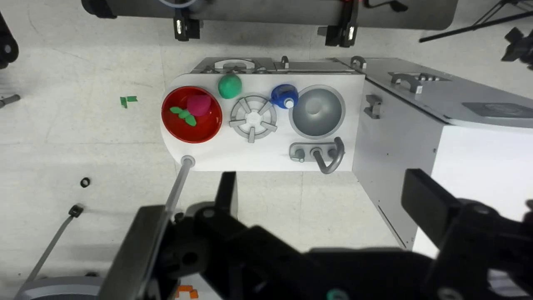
Set the gripper width for the bowl: how wide is it, in centimeters? No need to be exact. -> 16
To grasp the ball, what opening width is needed, in centimeters? No need to be exact. -> 6
how far is the pole at pixel (180,180) from the bowl at pixel (183,133) in real life
I need it in centimeters. No need to be exact. -> 13
